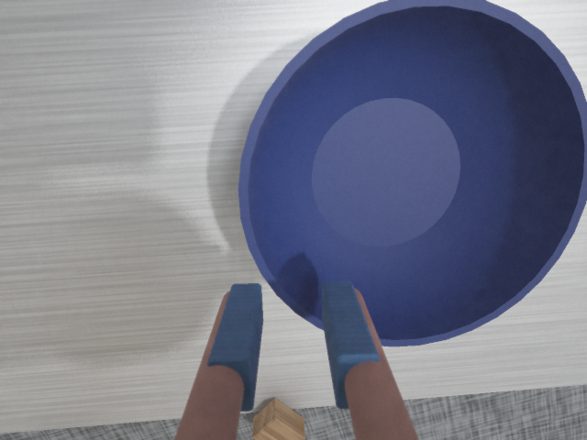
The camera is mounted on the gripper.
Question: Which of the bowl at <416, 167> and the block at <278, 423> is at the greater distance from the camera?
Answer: Probably the block.

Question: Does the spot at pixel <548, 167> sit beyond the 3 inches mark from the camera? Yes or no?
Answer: yes

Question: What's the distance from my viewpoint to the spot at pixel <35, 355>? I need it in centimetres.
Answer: Somewhere near 16.7 centimetres.

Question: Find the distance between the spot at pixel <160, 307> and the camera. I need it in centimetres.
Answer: Somewhere near 16.3 centimetres.

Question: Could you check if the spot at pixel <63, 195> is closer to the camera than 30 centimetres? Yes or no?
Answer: yes

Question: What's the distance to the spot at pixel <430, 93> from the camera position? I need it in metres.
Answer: About 0.133 metres.

